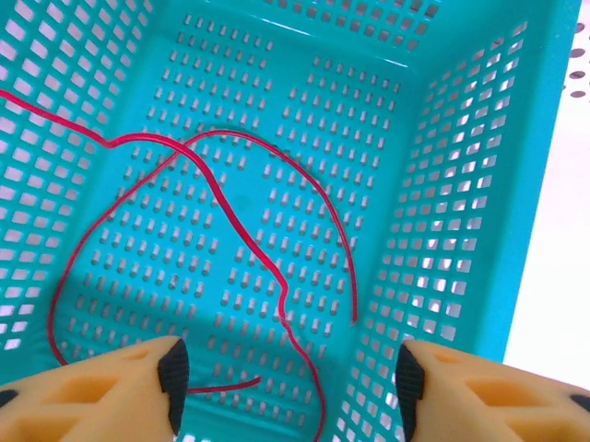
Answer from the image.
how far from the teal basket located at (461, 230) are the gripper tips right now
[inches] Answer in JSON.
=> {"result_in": 4.8}
